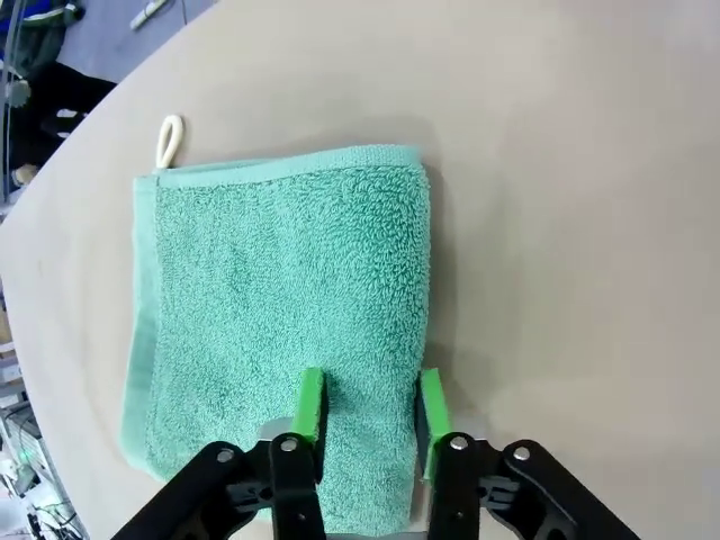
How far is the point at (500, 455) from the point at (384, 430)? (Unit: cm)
roughly 5.8 centimetres

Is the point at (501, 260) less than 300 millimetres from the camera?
yes

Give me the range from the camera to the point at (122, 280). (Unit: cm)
roughly 26.4 centimetres

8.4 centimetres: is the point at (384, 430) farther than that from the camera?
yes

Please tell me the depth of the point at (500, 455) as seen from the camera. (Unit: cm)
roughly 10.0 centimetres

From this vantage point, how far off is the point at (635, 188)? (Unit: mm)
roughly 116 millimetres

